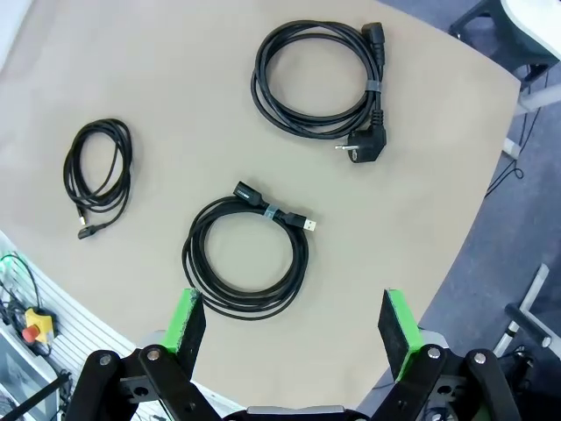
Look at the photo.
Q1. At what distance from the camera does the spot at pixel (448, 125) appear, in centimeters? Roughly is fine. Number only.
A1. 33

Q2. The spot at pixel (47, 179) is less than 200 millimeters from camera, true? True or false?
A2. false

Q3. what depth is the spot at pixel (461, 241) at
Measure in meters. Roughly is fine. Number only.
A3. 0.35

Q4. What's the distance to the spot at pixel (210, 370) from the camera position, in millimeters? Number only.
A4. 428

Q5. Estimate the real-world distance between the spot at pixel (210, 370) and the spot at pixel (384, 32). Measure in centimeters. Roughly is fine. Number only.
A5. 52

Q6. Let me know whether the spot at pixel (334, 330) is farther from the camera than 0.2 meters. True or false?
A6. true

